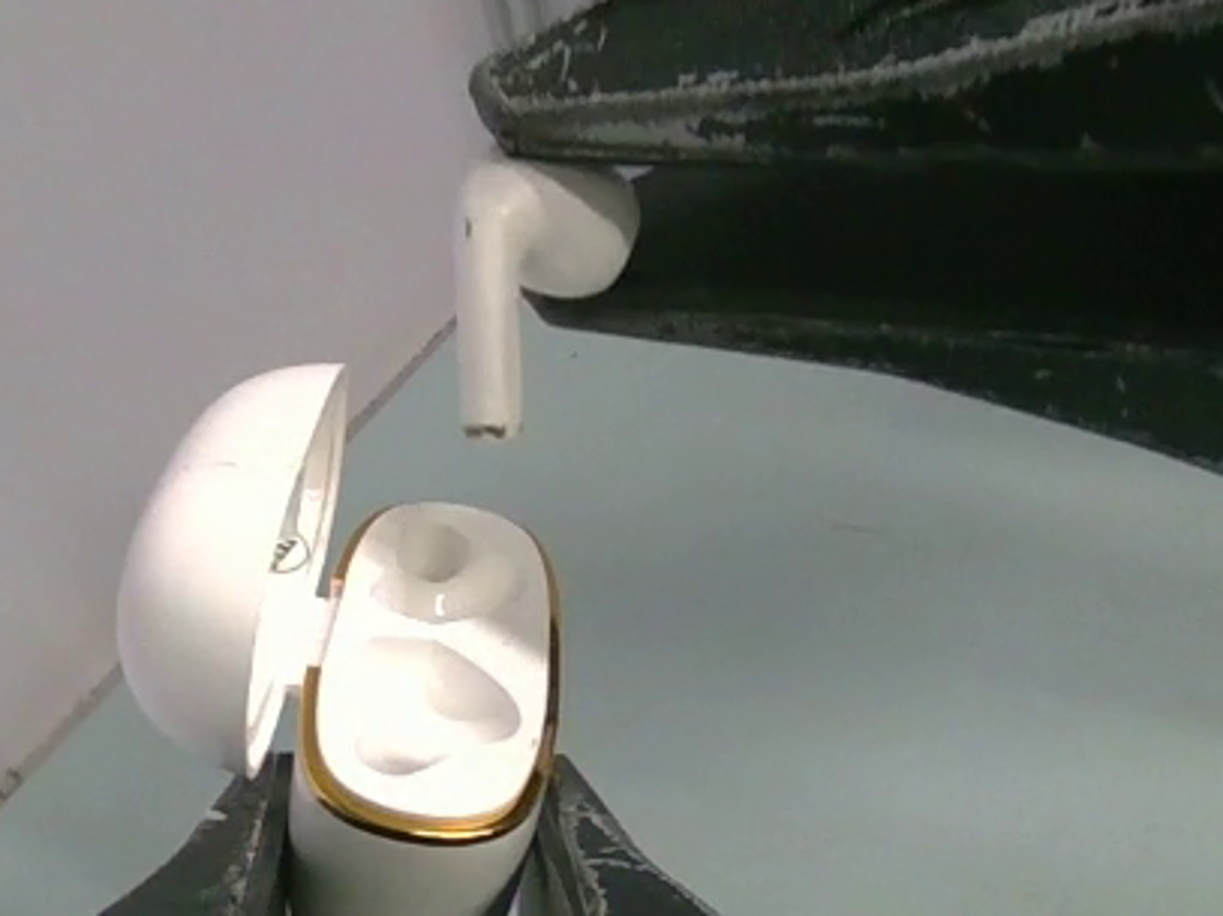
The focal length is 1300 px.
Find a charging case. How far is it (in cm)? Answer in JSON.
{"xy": [407, 650], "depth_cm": 12.1}
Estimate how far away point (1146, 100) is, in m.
0.10
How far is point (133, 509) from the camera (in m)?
0.69
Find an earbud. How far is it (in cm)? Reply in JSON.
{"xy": [548, 217], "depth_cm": 12.7}
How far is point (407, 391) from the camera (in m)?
0.79
